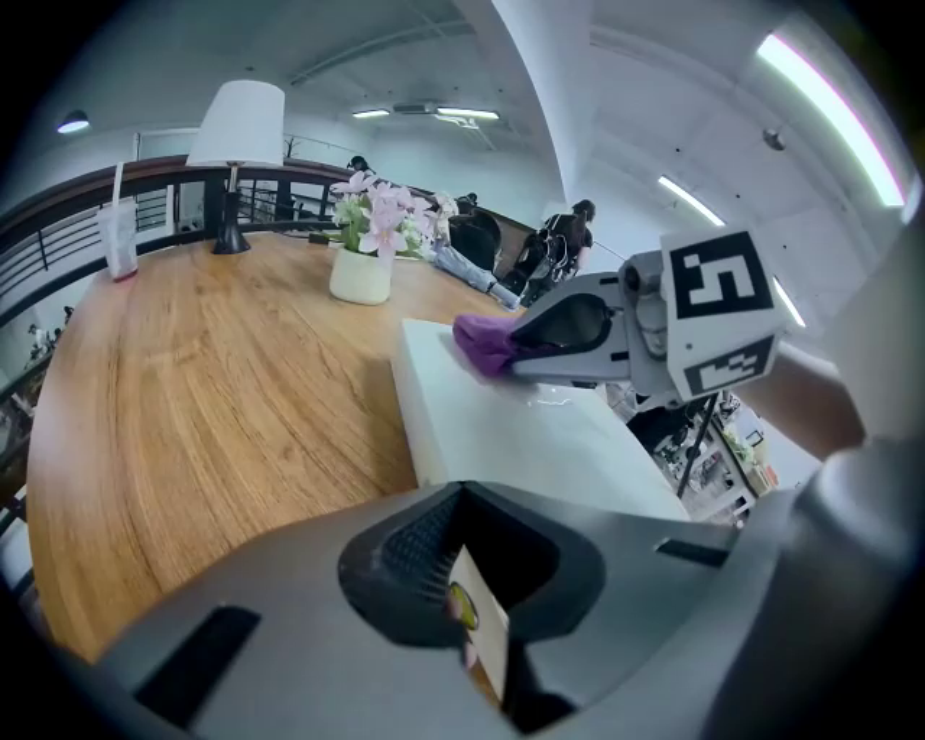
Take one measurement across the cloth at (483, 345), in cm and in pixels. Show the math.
Real size ≈ 5.4 cm
Edge pixels: (457, 345), (515, 345)
Apparent size = 515 - 457 = 58 px
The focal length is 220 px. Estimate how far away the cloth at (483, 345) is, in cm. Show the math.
Depth = focal length × real size / apparent size = 220 × 5.4 / 58 = 20.5 cm
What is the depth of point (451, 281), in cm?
62.5
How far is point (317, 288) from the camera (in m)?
0.318
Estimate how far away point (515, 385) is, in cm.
19.9
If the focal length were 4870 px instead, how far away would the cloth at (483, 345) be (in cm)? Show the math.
Depth = focal length × real size / apparent size = 4870 × 5.4 / 58 = 453.4 cm
